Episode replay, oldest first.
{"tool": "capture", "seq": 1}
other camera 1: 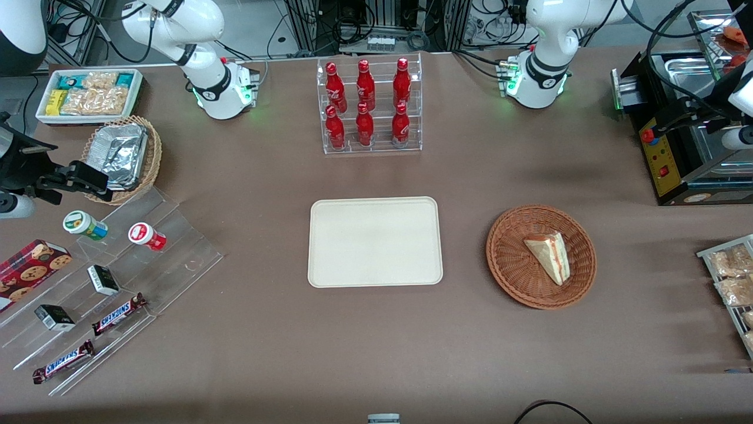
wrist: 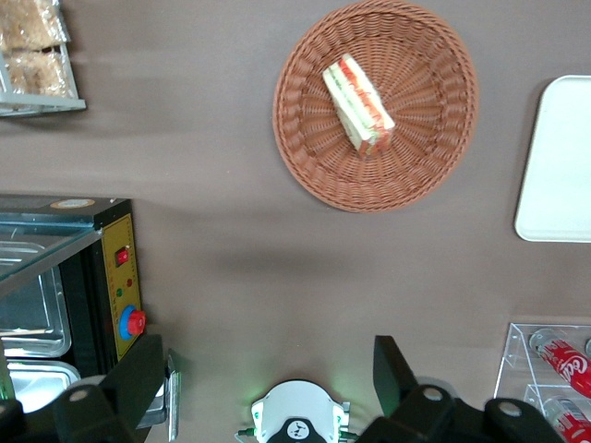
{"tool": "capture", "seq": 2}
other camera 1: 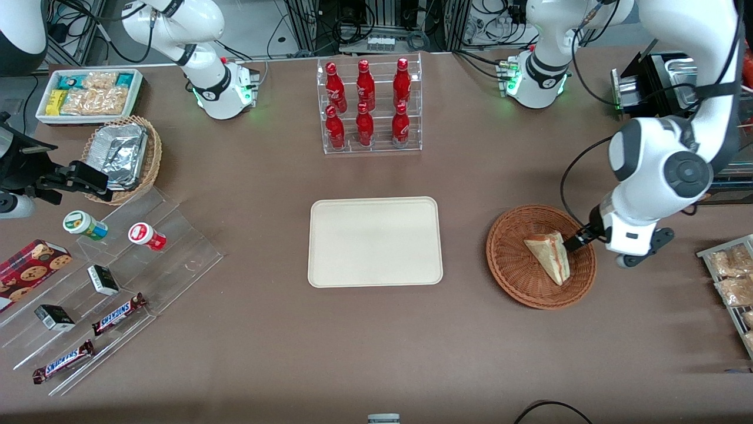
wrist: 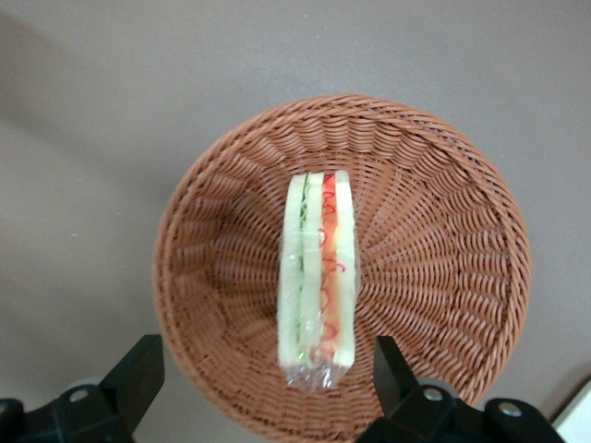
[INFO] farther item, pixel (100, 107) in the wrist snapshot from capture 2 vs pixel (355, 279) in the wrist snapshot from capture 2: pixel (100, 107) in the wrist snapshot from capture 2
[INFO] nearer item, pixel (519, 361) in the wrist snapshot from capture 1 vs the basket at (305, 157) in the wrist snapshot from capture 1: basket at (305, 157) in the wrist snapshot from capture 1
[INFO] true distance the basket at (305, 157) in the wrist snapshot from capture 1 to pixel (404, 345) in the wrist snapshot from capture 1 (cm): 41.2
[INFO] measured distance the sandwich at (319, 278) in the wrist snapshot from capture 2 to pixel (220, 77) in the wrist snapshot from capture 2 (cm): 19.6
